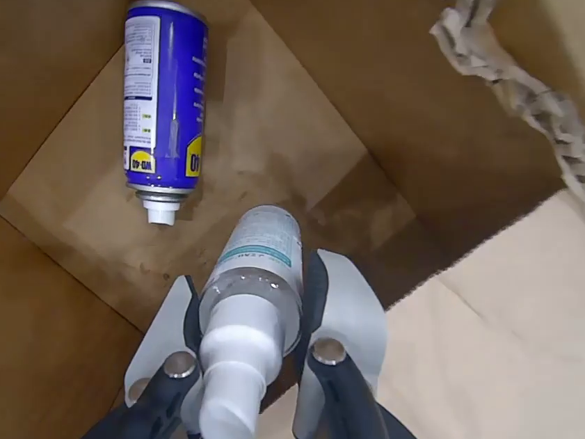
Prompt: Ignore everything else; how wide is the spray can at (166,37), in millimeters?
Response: 46 millimeters

